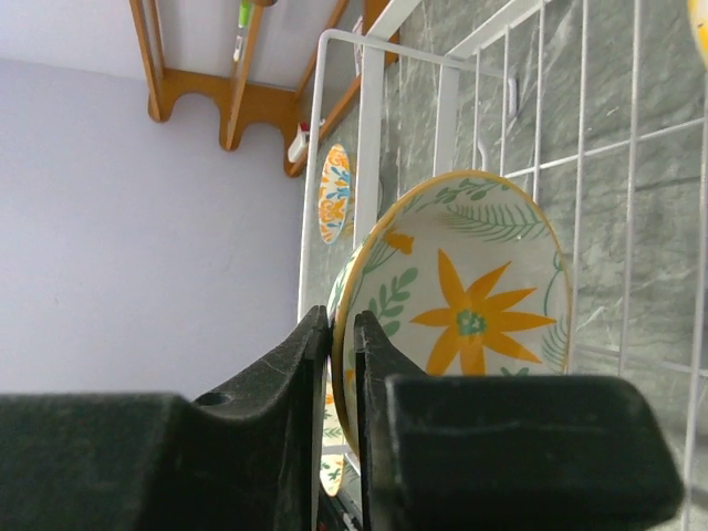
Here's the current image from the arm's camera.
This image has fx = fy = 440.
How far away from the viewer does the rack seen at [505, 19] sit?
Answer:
I'd estimate 26.2 cm.
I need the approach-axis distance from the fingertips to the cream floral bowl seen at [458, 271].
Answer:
About 3.1 cm.
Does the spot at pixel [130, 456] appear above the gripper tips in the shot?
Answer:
No.
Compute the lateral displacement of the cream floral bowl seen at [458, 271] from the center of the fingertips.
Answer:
Something like 4.3 cm to the right.
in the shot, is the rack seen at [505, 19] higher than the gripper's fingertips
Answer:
Yes.
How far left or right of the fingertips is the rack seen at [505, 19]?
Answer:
Best guess: 8.9 cm to the right.
